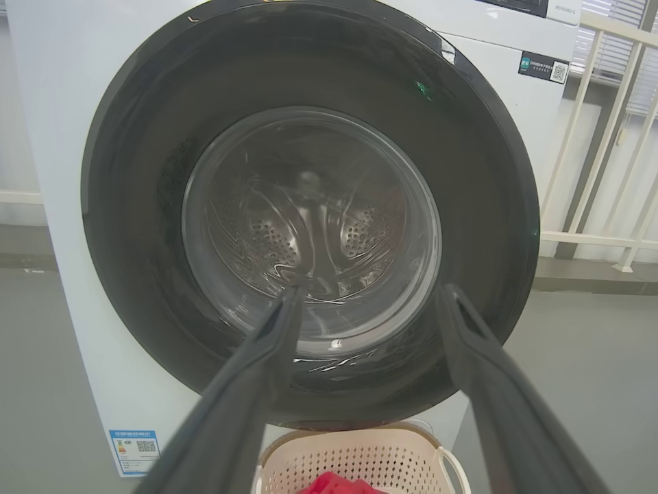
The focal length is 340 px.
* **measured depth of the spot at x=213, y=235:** 429 millimetres
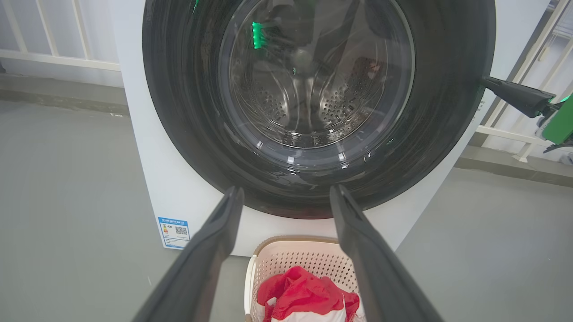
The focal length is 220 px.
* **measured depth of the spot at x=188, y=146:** 337 millimetres
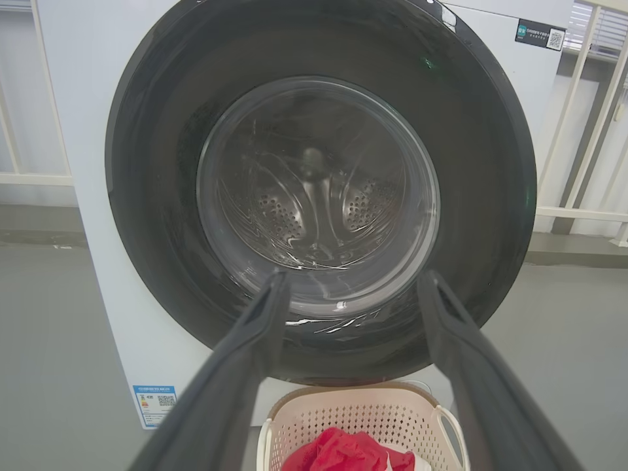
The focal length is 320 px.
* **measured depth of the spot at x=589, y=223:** 1402 millimetres
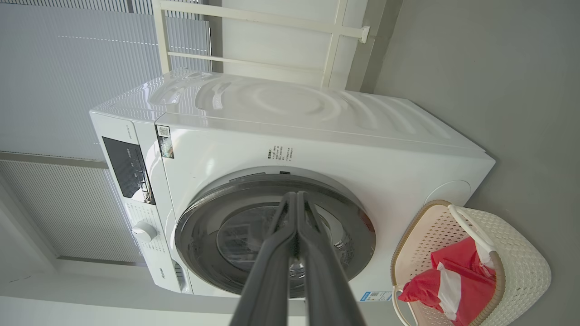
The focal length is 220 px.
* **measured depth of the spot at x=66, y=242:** 1685 millimetres
